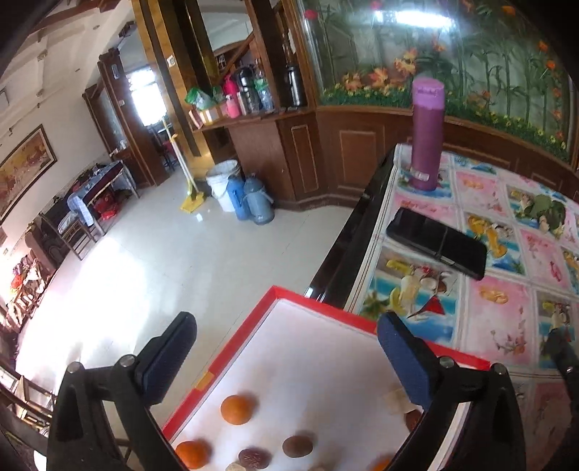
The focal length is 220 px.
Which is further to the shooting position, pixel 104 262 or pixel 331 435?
pixel 104 262

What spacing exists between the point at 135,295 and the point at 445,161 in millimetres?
1986

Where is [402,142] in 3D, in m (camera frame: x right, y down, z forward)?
(0.652, -0.604, 1.023)

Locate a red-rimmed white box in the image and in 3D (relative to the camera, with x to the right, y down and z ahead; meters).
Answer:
(311, 366), at (0.026, 0.117, 0.201)

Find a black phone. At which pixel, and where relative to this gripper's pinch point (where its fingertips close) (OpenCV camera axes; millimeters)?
(438, 241), offset (222, -47, 139)

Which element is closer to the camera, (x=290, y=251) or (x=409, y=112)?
(x=409, y=112)

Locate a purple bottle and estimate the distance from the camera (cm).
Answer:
(427, 134), 29.6 cm

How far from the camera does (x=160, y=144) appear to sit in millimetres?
2974

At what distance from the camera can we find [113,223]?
8.520 ft

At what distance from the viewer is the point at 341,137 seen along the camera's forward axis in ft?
3.983

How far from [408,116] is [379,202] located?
0.948m

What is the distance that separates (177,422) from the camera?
0.161 metres

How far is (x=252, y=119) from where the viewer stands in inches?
48.37

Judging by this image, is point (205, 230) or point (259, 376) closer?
point (259, 376)

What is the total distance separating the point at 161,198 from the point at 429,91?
120.86 inches

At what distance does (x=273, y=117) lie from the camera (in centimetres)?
116.4

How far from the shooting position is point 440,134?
0.289 m

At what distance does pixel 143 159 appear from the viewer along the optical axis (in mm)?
2708

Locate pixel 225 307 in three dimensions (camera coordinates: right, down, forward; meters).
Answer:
(-0.348, 0.333, 1.216)

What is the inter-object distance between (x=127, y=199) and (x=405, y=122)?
4.099 metres
